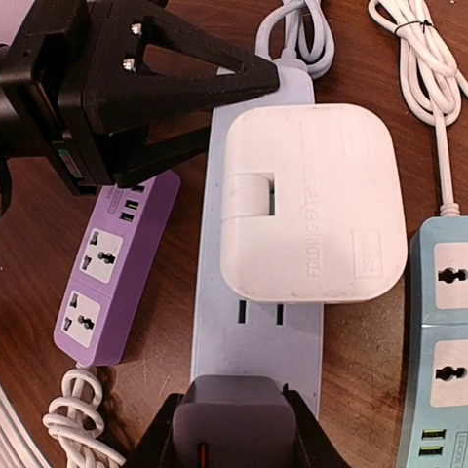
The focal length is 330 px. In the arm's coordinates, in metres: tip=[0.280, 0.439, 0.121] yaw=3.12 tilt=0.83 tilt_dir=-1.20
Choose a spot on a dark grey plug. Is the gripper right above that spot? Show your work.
Dark grey plug: at (231, 414)
Spot straight below the gripper: (230, 409)
Offset right in the image ≈ 0.013 m
Offset up in the image ≈ 0.004 m
Image right, in the arm's axes = (cos(yaw), sin(yaw)) = (cos(3.12), sin(3.12)) = (-1.000, 0.022)
Image up, in the arm's axes = (-sin(yaw), cos(yaw)) = (-0.022, -1.000)
Move = offset right × image right + offset up × image up = 0.013 × (-1.000, 0.022) + 0.004 × (-0.022, -1.000) = (-0.013, -0.004) m
Goal = tip + move = (0.280, 0.439) + (-0.013, -0.004) = (0.267, 0.435) m
Distance to move = √((-0.013)² + (-0.004)²) = 0.014 m
Lined up (within 0.02 m)? 0.014 < 0.02, so yes
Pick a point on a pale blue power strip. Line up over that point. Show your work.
Pale blue power strip: at (264, 331)
Spot straight below the gripper: (230, 409)
Offset right in the image ≈ 0.010 m
Offset up in the image ≈ 0.024 m
Image right, in the arm's axes = (cos(yaw), sin(yaw)) = (cos(3.12), sin(3.12)) = (-1.000, 0.022)
Image up, in the arm's axes = (-sin(yaw), cos(yaw)) = (-0.022, -1.000)
Move = offset right × image right + offset up × image up = 0.010 × (-1.000, 0.022) + 0.024 × (-0.022, -1.000) = (-0.011, -0.024) m
Goal = tip + move = (0.280, 0.439) + (-0.011, -0.024) = (0.269, 0.415) m
Distance to move = √((-0.011)² + (-0.024)²) = 0.026 m
Already lined up (within 0.02 m)? 0.026 ≥ 0.02, so no
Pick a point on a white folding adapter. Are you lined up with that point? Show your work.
White folding adapter: at (309, 205)
Spot straight below the gripper: (230, 409)
Offset right in the image ≈ 0.031 m
Offset up in the image ≈ 0.057 m
Image right, in the arm's axes = (cos(yaw), sin(yaw)) = (cos(3.12), sin(3.12)) = (-1.000, 0.022)
Image up, in the arm's axes = (-sin(yaw), cos(yaw)) = (-0.022, -1.000)
Move = offset right × image right + offset up × image up = 0.031 × (-1.000, 0.022) + 0.057 × (-0.022, -1.000) = (-0.032, -0.056) m
Goal = tip + move = (0.280, 0.439) + (-0.032, -0.056) = (0.248, 0.383) m
Distance to move = √((-0.032)² + (-0.056)²) = 0.064 m
Lined up (within 0.02 m)? 0.064 ≥ 0.02, so no
